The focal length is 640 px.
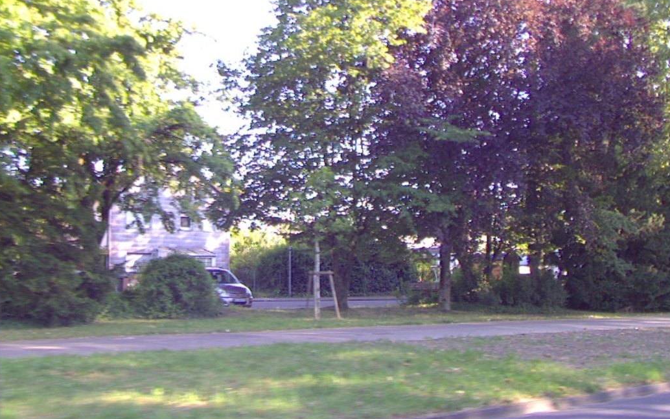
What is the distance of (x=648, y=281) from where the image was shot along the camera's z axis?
29253 millimetres

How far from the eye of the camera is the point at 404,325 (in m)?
16.0

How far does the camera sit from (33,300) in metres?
14.3

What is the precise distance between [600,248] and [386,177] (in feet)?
35.3

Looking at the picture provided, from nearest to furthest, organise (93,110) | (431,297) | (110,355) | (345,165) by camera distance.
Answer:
(110,355)
(93,110)
(345,165)
(431,297)

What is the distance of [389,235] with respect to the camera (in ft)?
76.9

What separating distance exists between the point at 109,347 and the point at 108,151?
11.4 meters

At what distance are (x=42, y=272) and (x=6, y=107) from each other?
4.10m

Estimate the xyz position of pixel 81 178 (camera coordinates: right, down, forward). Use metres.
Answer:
(-6.27, -0.76, 15.14)

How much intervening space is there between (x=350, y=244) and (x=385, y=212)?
73.2 inches

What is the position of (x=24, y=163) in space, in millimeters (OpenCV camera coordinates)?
(-8577, -1267, 16703)

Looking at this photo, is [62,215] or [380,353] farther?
[62,215]

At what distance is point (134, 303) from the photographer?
715 inches

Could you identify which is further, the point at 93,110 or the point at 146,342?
the point at 93,110

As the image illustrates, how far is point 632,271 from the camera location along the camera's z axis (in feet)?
100

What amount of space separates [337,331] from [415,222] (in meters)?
11.0

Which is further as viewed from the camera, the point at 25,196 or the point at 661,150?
the point at 661,150

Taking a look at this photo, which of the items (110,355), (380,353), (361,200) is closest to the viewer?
(110,355)

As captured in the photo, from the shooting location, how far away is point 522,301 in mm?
27542

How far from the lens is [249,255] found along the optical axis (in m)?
44.7

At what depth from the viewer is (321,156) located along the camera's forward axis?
21179mm

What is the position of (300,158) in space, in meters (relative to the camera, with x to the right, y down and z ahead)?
(-1.24, -1.67, 22.08)

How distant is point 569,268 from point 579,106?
49.2 feet
